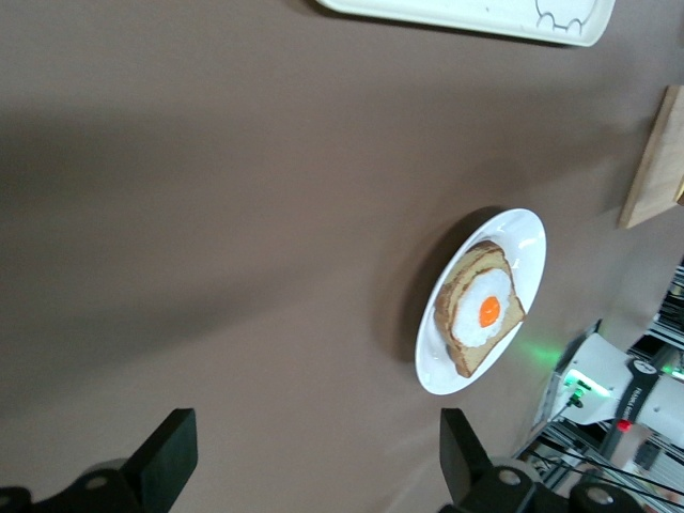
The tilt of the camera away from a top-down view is 46°.
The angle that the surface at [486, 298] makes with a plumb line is 66°.
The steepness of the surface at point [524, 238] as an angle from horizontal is 27°.
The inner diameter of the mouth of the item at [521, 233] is 20.6 cm.
